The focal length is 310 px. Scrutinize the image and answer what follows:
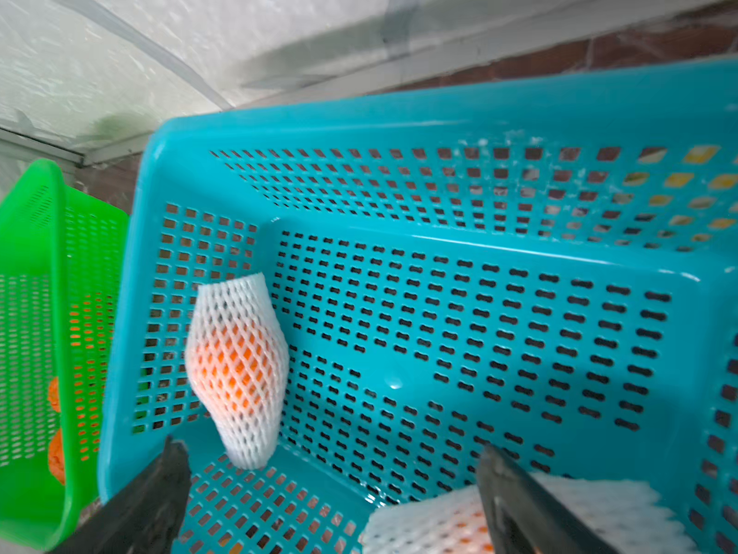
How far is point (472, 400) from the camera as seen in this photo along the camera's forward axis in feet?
0.667

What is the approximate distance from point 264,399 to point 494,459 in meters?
0.167

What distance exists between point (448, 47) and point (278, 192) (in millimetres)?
154

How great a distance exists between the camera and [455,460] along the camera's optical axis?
0.209 m

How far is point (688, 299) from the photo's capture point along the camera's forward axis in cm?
16.8

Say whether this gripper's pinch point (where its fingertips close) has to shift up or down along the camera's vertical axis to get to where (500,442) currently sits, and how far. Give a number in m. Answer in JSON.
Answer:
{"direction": "down", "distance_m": 0.041}

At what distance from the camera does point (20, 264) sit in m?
0.391

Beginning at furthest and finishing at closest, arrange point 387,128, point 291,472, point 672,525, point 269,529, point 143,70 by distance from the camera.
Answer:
point 143,70, point 291,472, point 269,529, point 672,525, point 387,128

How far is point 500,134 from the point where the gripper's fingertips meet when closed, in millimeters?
114

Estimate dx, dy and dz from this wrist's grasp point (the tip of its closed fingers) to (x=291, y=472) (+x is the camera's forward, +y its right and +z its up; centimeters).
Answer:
(14.3, -5.0, -9.2)

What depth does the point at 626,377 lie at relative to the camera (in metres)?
0.176

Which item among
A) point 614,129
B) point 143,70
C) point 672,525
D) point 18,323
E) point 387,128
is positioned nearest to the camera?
point 614,129

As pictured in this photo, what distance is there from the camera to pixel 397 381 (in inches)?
8.78

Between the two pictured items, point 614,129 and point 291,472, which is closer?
point 614,129

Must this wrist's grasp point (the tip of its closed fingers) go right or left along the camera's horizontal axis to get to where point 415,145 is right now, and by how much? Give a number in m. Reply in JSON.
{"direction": "right", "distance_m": 0.030}

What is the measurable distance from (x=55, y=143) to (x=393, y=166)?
61.7cm

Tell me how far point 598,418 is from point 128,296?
291mm

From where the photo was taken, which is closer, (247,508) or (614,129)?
(614,129)

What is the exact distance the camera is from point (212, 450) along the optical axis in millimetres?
241

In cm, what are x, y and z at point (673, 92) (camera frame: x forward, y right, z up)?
(9.2, 7.8, 4.5)

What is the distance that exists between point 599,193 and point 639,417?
113mm

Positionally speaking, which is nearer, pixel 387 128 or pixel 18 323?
pixel 387 128

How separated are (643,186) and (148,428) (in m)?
0.313

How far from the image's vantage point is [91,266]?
0.999 feet

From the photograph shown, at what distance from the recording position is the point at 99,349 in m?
0.292

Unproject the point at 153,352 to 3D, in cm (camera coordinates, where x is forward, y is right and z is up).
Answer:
(21.3, -16.1, -5.2)

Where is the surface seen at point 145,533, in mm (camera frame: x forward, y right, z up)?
(68, -54, -58)
